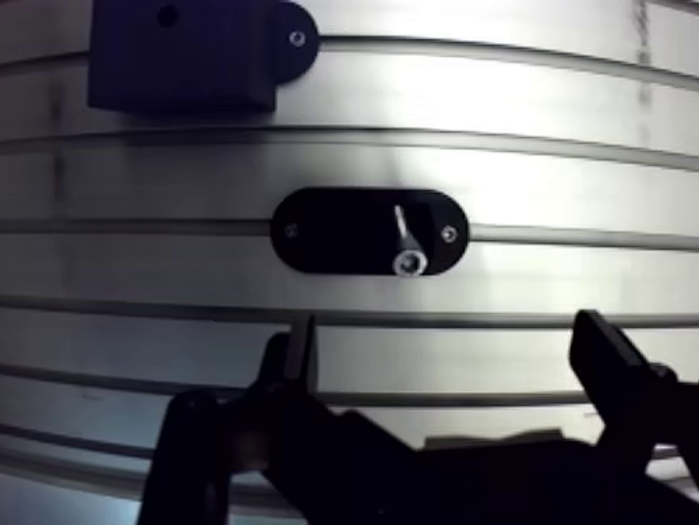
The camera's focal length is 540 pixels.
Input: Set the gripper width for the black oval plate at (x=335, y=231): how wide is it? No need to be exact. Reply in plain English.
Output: The width of the black oval plate at (x=335, y=231) is 4 centimetres.
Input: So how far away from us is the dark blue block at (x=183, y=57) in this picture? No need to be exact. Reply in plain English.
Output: The distance between the lens and the dark blue block at (x=183, y=57) is 20 centimetres.
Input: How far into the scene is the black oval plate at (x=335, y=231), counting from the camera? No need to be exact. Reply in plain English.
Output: Measured from the camera, the black oval plate at (x=335, y=231) is 27 centimetres away.
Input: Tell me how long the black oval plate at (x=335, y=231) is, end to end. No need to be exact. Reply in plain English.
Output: Along its longest axis, the black oval plate at (x=335, y=231) measures 10 centimetres.
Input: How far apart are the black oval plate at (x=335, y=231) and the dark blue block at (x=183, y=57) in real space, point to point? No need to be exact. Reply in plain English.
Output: Taking depth into account, the black oval plate at (x=335, y=231) and the dark blue block at (x=183, y=57) are 12 centimetres apart.
